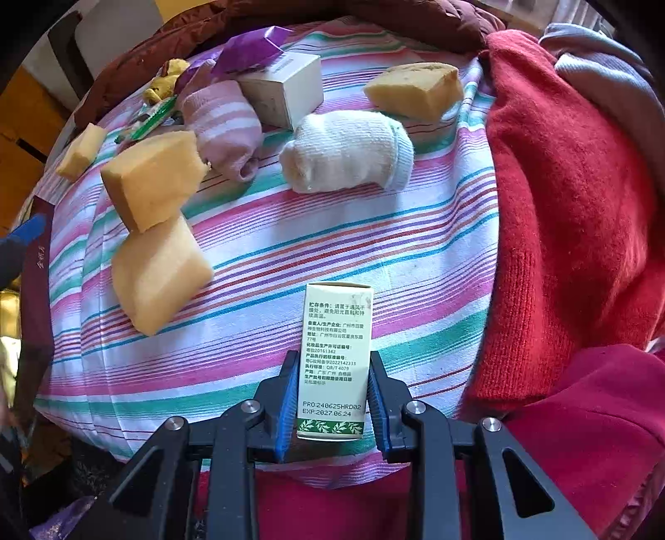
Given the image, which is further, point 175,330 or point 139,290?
point 175,330

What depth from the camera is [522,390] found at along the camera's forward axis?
10.5cm

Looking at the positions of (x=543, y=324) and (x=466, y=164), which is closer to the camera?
(x=543, y=324)

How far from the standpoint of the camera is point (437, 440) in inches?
2.41

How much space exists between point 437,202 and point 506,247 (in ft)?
0.171

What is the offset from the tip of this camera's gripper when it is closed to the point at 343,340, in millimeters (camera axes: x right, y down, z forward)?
(4, -15, -20)

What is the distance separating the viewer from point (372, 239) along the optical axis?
14.6 cm

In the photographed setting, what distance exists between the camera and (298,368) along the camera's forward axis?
109 millimetres

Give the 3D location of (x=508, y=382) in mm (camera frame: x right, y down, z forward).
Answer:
(98, 50, 110)

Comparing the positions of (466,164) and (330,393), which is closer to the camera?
(330,393)

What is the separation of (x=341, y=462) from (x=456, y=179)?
7.51 inches

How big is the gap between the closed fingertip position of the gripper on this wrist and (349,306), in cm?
3.5

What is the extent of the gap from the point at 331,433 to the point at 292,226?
117 mm

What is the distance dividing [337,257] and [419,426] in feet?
0.333

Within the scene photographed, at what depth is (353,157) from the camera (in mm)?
131

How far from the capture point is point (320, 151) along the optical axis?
4.99 inches

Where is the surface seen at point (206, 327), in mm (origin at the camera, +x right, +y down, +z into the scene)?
(-78, 23, 145)

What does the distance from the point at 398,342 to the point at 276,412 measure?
0.261ft

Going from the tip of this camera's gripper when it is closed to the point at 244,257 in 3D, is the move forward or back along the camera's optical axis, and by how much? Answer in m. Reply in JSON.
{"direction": "forward", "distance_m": 0.022}

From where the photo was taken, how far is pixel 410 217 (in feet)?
0.479

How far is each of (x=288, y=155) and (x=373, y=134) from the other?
0.168 ft

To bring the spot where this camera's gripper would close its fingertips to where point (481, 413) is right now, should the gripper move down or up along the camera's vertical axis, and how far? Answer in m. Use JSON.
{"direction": "down", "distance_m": 0.035}

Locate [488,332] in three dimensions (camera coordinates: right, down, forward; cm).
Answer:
(8.9, 2.3, 12.3)

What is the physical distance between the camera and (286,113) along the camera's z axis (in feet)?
0.533

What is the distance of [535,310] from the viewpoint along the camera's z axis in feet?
0.375
